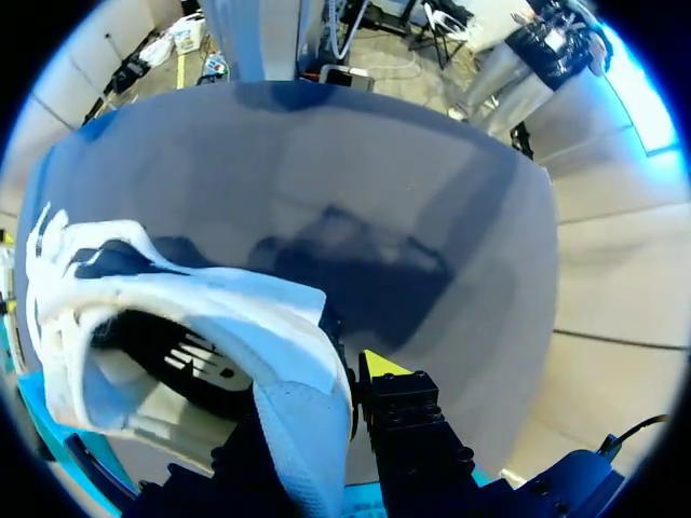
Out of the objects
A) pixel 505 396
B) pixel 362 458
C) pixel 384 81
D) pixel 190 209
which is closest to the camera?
pixel 190 209

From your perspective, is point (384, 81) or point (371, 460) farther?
point (384, 81)

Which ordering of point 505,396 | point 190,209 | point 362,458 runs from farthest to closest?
point 505,396, point 362,458, point 190,209

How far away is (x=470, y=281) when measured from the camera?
0.296 meters

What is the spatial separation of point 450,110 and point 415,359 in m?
1.631

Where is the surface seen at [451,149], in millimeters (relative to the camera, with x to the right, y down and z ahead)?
(172, -184, 302)

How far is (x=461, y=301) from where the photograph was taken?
0.292 m

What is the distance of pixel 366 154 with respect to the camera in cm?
27.4

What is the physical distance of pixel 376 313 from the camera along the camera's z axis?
0.877 feet

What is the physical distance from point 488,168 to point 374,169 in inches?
8.79

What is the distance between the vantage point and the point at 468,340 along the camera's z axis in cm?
29.3

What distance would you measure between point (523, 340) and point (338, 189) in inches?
16.74

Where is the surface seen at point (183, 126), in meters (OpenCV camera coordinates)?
(-0.236, -0.203, 0.227)

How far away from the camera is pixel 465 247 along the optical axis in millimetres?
296

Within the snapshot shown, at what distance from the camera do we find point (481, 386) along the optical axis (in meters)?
0.296

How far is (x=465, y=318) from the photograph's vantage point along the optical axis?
0.960 feet

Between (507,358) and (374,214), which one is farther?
(507,358)

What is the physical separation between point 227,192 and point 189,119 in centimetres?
15.7

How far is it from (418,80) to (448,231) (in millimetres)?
1636

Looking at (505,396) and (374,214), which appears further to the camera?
(505,396)

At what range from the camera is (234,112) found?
0.243 meters

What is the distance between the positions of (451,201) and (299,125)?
0.237 meters

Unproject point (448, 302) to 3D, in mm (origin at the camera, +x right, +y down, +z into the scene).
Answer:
(144, 52, 287)
